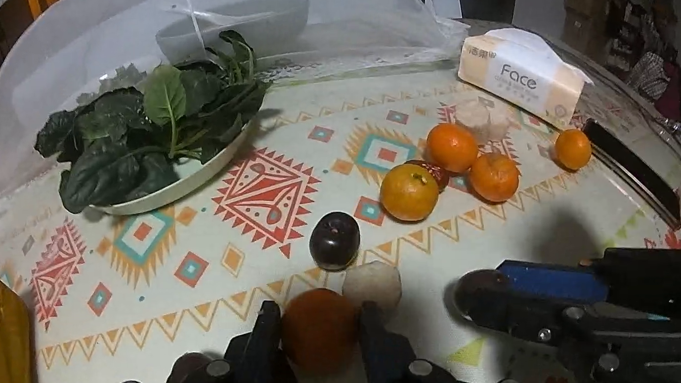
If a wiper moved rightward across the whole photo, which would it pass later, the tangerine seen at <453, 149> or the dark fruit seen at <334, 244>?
the tangerine
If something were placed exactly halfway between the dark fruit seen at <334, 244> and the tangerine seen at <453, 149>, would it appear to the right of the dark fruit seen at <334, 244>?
yes
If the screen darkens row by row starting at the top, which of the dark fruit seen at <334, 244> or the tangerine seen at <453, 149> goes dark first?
the tangerine
